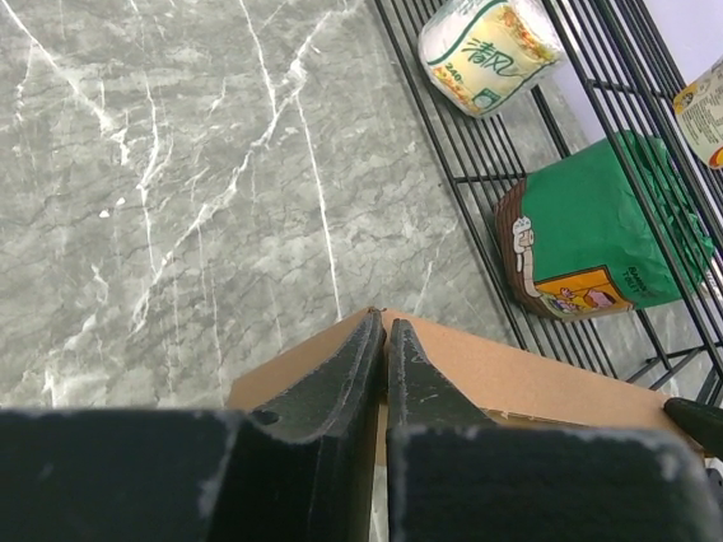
The left/right gap between the gripper fingers and the green bag seen at (581,253) measures 122 millimeters right.
Right now, the box seen at (525,388) is 61 millimeters from the gripper tips.
The approach-axis offset between the TCP and the green bag seen at (581,253) is 143 millimeters.
